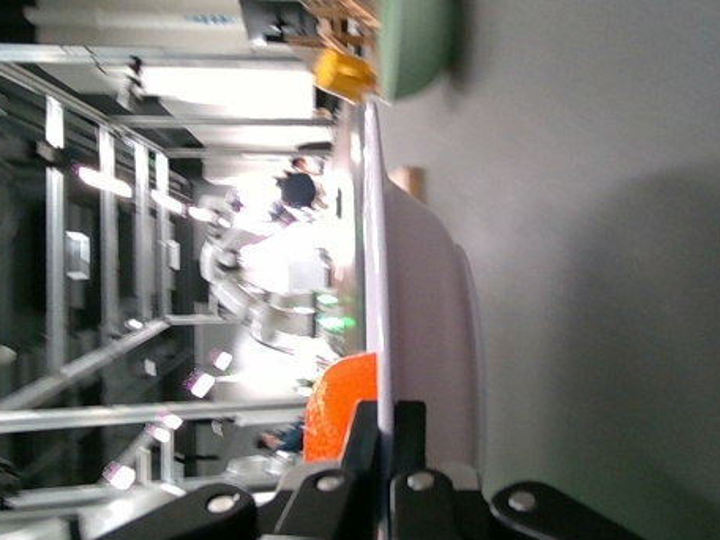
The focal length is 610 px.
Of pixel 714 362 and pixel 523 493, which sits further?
pixel 714 362

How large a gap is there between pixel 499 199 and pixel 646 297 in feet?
0.61

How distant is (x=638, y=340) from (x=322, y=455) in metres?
0.12

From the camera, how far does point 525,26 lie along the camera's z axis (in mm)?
337

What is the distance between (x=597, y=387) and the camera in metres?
0.26

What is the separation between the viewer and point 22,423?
209.7 cm

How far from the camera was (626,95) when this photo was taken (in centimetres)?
22.8

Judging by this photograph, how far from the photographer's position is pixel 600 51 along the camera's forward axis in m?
0.25

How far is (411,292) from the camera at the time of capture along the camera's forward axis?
18.0 cm

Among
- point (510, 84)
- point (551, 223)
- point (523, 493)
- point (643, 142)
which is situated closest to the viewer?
point (523, 493)

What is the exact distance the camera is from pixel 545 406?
323 mm

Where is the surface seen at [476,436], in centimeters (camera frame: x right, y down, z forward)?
(3.4, 4.8, 17.8)

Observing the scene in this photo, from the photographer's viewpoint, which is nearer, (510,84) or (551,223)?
(551,223)

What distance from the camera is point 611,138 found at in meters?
0.24

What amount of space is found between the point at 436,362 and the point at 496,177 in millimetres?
254

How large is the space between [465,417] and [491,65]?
11.85 inches

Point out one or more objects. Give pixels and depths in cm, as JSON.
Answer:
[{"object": "orange", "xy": [338, 401], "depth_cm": 20.7}, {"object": "plate", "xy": [422, 275], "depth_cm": 18.5}]

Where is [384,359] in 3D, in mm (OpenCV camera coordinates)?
(7, 23, 158)
